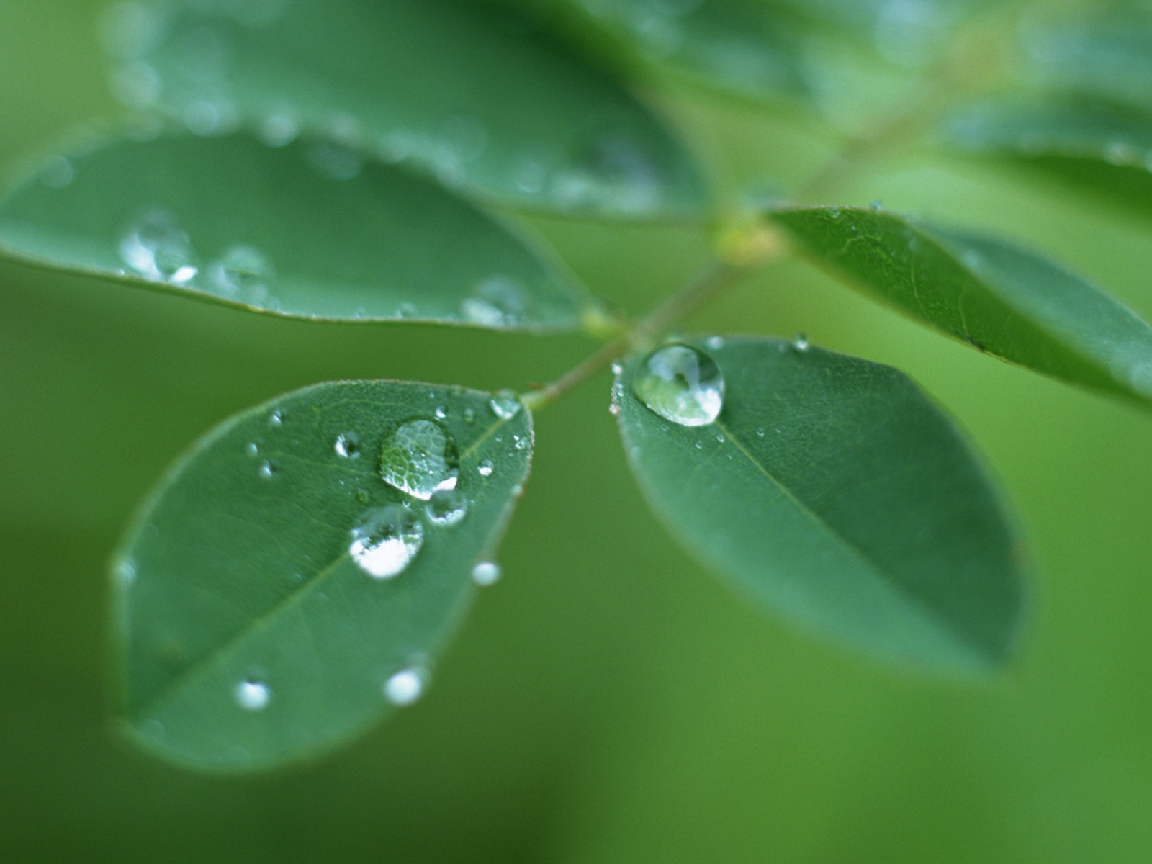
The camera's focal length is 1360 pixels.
Q1. How wide is the green leaf near column 293, row 575 where the fingers would close on it?
A1. ~1.3 centimetres

Q2. What's the range from the camera to the green leaf near column 293, row 575?
A2. ~5.4 centimetres

